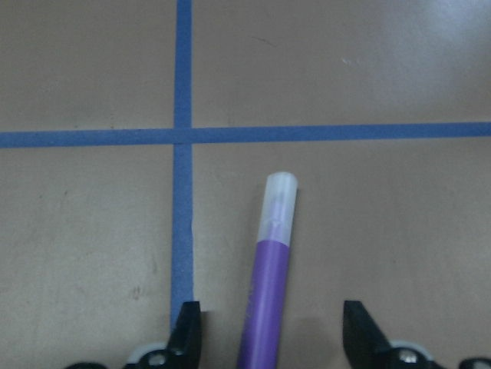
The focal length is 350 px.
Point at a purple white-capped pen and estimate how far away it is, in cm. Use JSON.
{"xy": [259, 341], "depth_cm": 14.7}
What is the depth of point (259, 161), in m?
0.19
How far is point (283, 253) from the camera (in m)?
0.16
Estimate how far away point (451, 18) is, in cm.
24.9
